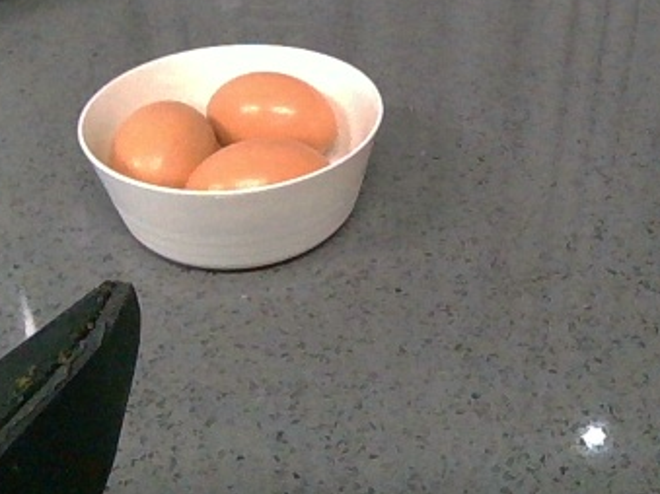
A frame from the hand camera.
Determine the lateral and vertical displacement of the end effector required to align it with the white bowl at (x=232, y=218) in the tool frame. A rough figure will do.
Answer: 6 centimetres left, 9 centimetres down.
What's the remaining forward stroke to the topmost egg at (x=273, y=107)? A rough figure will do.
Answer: ~22 centimetres.
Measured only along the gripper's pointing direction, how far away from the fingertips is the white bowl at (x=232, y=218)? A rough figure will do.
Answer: ~14 centimetres.
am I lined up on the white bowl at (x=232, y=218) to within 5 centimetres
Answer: No.
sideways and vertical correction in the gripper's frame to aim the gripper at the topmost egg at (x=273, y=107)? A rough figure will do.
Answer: 5 centimetres left, 9 centimetres down.
